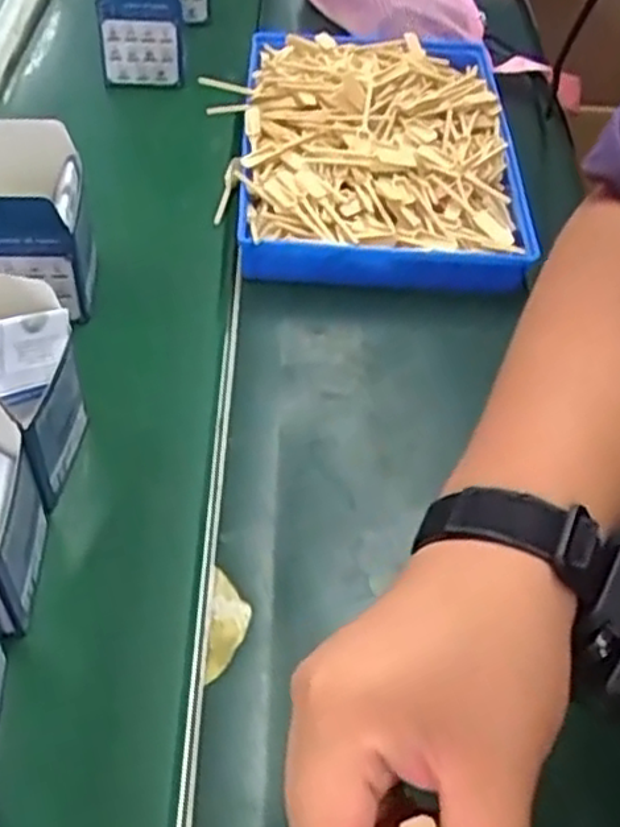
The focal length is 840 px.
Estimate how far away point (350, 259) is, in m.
0.718
